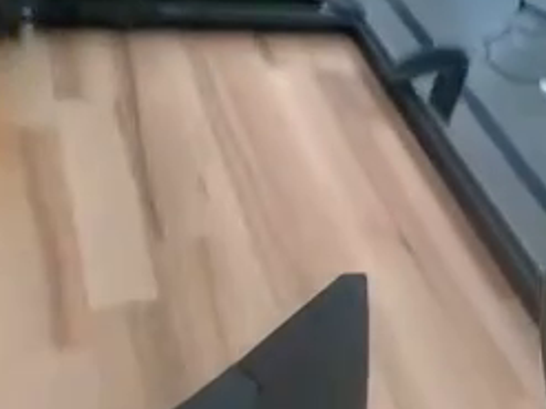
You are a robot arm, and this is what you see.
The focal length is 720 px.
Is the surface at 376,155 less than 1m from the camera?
yes

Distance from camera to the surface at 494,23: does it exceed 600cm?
no

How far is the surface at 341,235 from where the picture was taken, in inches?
about 21.2in

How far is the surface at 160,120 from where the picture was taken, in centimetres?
about 59.7cm

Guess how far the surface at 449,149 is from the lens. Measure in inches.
about 24.3in

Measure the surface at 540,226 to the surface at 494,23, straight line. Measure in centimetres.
about 119.4cm

